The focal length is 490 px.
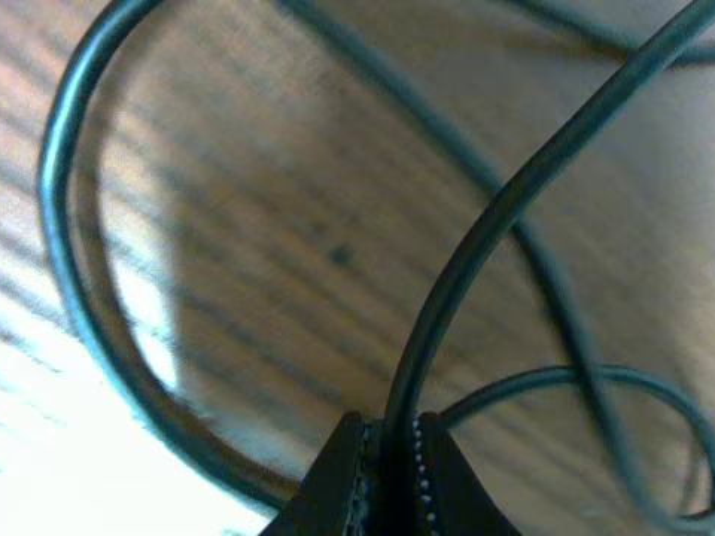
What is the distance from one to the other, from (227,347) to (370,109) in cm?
6.1

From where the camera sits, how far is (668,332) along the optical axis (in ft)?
0.42

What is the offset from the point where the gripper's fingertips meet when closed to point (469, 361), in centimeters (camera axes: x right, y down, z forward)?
(2.2, -1.1, 2.4)

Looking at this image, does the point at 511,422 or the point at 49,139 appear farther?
the point at 511,422

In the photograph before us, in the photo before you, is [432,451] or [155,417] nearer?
[432,451]

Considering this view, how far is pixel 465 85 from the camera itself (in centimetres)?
11.0

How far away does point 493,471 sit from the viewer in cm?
12.5

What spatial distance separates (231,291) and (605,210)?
94mm

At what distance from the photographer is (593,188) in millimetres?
119

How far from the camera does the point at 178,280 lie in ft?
0.34

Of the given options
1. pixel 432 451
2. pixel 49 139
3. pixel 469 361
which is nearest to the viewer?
pixel 432 451

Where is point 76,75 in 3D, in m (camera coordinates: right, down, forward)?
(-0.053, -0.037, 0.095)

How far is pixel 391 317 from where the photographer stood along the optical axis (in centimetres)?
11.4

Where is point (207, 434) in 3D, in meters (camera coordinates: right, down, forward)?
(-0.033, 0.037, 0.109)

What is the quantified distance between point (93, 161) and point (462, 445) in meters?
0.11

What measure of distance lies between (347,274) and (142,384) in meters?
0.05

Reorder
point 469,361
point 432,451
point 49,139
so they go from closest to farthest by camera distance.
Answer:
point 432,451 < point 49,139 < point 469,361

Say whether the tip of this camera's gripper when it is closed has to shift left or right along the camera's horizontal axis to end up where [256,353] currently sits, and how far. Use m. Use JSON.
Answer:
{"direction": "left", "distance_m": 0.028}

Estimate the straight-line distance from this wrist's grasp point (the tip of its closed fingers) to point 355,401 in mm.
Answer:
21

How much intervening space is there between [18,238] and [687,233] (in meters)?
0.16

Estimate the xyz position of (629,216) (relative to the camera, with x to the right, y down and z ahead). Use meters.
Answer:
(0.072, -0.014, 0.122)

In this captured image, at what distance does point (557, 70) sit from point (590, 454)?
0.10 m

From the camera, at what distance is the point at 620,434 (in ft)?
0.43

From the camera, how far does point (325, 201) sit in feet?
0.35

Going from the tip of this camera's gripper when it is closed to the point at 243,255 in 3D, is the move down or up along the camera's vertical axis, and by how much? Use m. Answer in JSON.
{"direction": "up", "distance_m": 0.037}

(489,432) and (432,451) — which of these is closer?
(432,451)

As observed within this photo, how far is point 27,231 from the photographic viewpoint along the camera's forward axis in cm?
9.8
